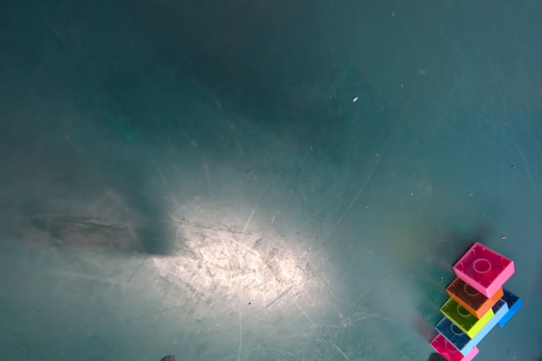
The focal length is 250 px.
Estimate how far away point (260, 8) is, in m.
0.096
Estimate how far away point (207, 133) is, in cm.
10.5
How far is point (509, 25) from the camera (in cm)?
14.7
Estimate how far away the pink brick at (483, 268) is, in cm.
20.8
